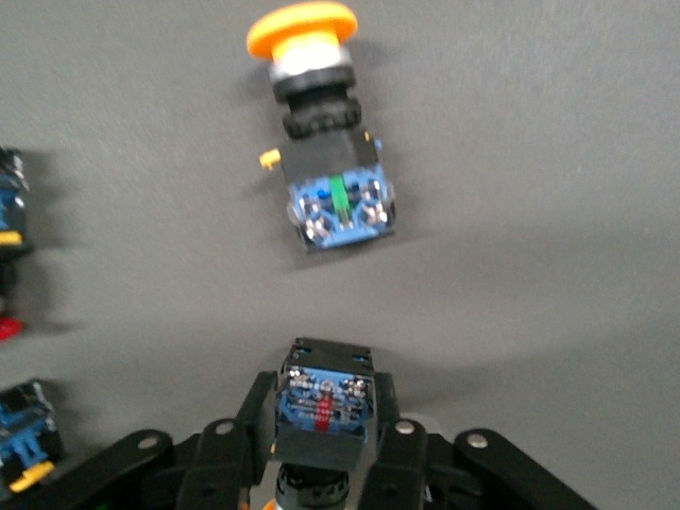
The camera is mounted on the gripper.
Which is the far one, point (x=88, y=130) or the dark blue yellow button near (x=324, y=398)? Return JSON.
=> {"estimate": "point (x=88, y=130)"}
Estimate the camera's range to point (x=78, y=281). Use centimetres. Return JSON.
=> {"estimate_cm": 17.3}
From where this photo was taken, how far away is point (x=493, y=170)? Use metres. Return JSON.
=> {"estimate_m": 0.165}
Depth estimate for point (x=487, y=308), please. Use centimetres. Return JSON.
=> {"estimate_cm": 17.3}
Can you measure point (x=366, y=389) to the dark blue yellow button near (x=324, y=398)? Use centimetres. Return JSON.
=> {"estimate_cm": 1.5}
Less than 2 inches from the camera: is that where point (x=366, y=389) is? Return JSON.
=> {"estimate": false}
